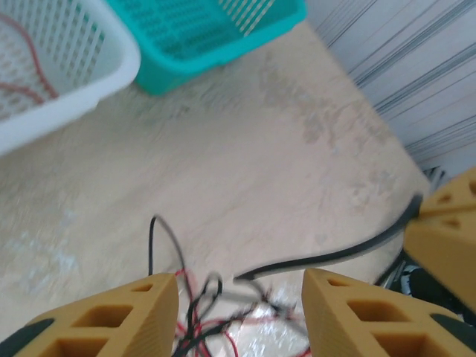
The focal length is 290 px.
Input: From the camera's view, to reach the white basket located at (86, 50), which way must the teal basket located at (186, 37) travel horizontally?
Output: Left.
Input: Which vertical direction in the image leads the gripper toward the teal basket located at (186, 37)?
Output: Up.
Input: Compared with the white basket located at (86, 50), is the teal basket located at (186, 37) closer to the camera or farther from it?
Output: Farther.
